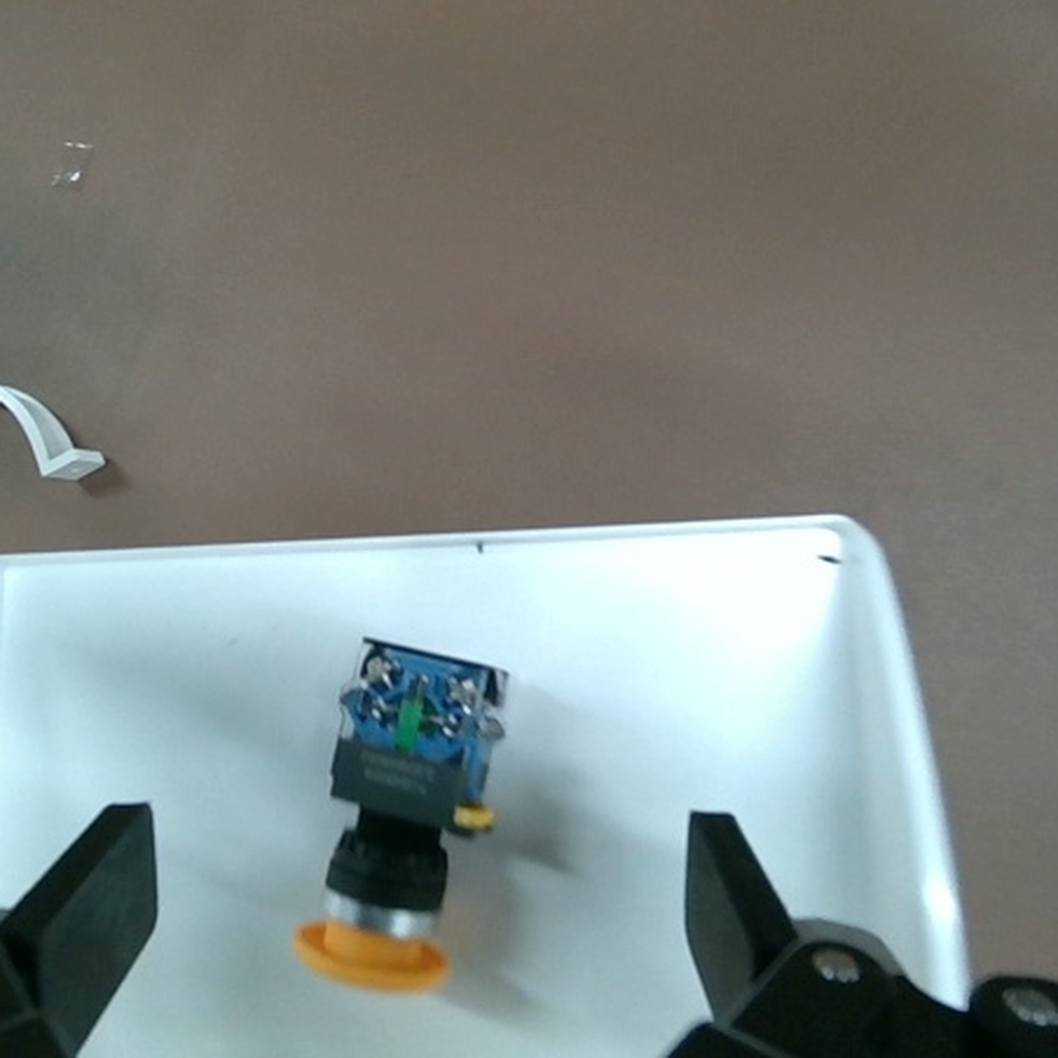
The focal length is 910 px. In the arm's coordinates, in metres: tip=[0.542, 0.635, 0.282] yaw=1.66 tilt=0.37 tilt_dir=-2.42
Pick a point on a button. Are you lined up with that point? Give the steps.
Button: at (413, 752)
Going straight down, the gripper lands at: (512, 778)
Gap right in the picture: about -0.018 m
Gap up in the picture: about 0.009 m
Picture right, in the arm's axes = (cos(yaw), sin(yaw)) = (cos(1.66), sin(1.66)) = (-0.089, 0.996)
Picture up, in the arm's axes = (-sin(yaw), cos(yaw)) = (-0.996, -0.089)
Move = gap right * picture right + gap up * picture up = -0.018 * (-0.089, 0.996) + 0.009 * (-0.996, -0.089) = (-0.007, -0.019) m
New position = tip + move = (0.542, 0.635) + (-0.007, -0.019) = (0.535, 0.616) m
Length of the move = sqrt((-0.007)^2 + (-0.019)^2) = 0.02025 m
Lined up (within 0.02 m)? 0.02025 >= 0.02, so no
